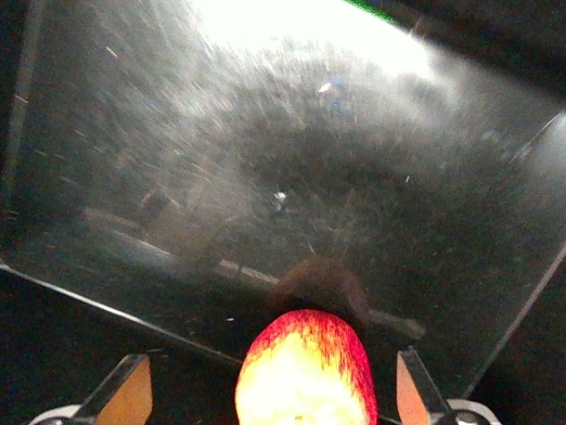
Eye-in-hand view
**Question:** Is the apple @ (305, 388) less than 0.3 m from the camera?
**Answer:** yes

**Question:** the camera and the point at (213, 311) less than 0.2 m apart?
**Answer:** no

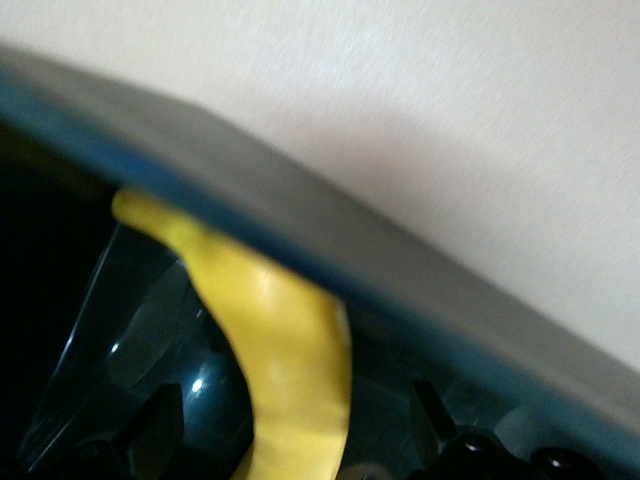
**Question:** Is the point at (274, 306) less than 0.3 m from the camera?
**Answer:** yes

**Question:** the camera and the banana @ (281, 341) less than 0.08 m apart?
**Answer:** no

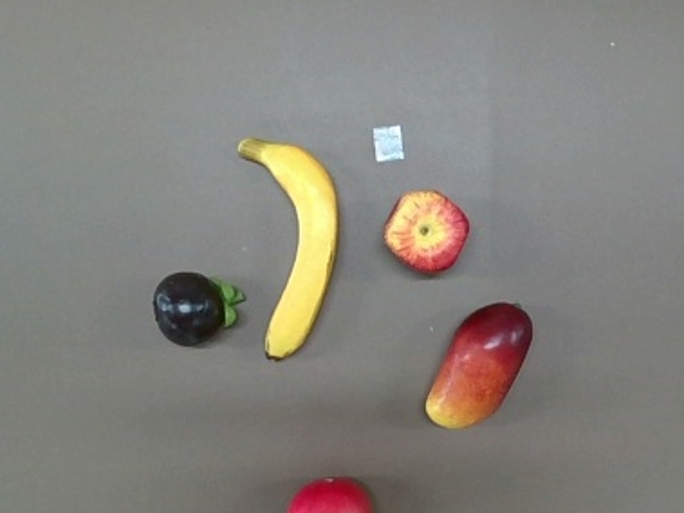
**Question:** Is the yellow banana @ (305, 248) less than 0.27 m from the camera?
**Answer:** no

**Question:** the camera and the point at (665, 241) less than 0.3 m apart?
**Answer:** no

